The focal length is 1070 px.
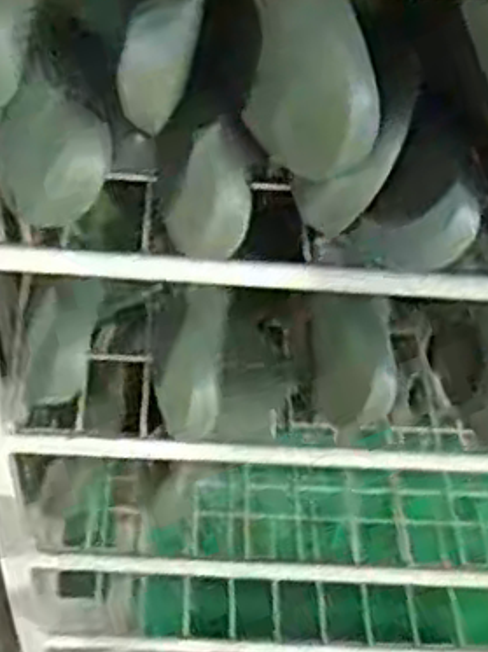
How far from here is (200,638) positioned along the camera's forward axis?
1.319 m

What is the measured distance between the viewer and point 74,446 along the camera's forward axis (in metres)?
0.874

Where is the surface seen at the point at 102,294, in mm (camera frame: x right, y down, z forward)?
(-111, -25, 837)

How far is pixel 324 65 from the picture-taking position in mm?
561

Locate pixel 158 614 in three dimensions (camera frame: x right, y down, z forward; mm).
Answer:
(-104, 342, 1309)

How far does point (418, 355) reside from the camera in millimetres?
877

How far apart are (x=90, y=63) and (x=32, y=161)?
8.7 centimetres

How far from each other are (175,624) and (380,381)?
0.560 meters

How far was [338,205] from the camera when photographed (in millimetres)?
616

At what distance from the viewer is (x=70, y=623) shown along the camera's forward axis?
4.260 ft

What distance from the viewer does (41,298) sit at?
2.722 ft

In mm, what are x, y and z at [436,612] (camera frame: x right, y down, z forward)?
(225, 336, 1312)

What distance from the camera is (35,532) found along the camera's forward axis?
3.450 feet

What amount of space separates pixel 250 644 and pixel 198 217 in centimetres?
80.1

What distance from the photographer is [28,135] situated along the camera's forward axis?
622 millimetres

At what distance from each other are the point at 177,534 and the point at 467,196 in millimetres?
602

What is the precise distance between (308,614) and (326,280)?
75.8cm

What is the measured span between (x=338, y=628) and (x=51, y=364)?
656 mm
